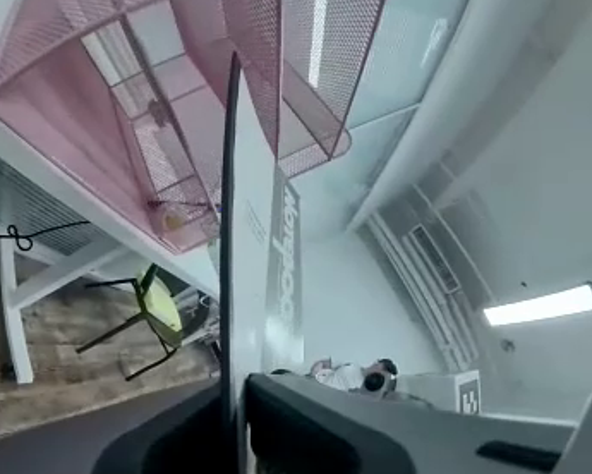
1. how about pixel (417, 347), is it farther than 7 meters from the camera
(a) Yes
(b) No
b
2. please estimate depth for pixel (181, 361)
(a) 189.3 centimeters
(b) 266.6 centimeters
a
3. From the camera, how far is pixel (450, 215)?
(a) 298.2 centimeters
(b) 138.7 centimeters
a
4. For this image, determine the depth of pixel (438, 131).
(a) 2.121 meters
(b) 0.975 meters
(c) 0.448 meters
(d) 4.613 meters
a
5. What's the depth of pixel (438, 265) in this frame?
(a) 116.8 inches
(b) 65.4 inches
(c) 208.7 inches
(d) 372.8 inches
a
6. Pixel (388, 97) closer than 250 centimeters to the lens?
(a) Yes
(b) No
a
